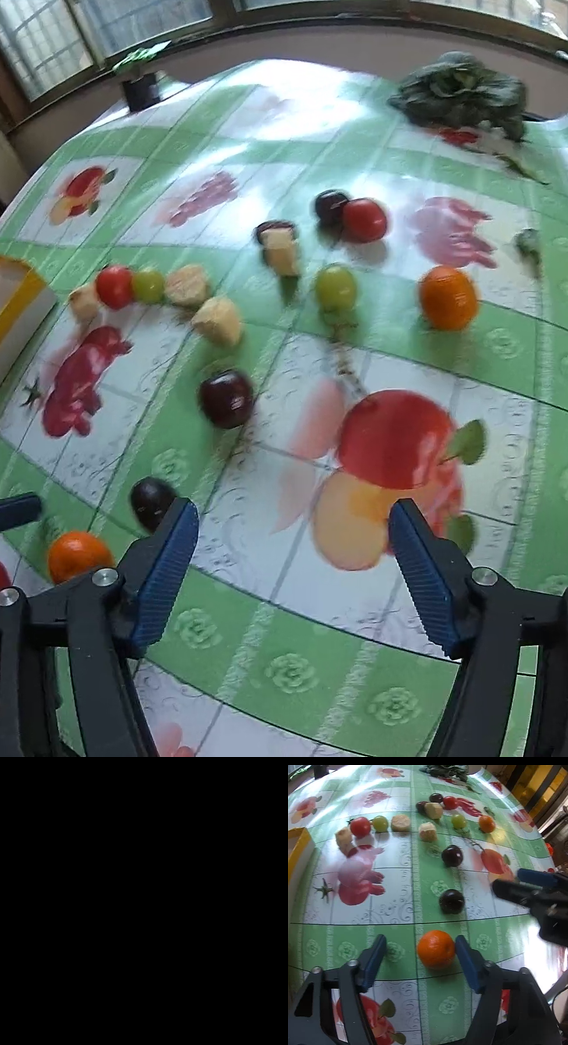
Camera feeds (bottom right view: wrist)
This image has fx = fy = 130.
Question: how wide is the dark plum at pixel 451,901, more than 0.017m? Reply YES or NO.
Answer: YES.

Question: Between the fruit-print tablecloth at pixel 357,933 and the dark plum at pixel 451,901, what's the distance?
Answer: 0.103m.

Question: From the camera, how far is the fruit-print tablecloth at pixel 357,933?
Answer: 0.126m.

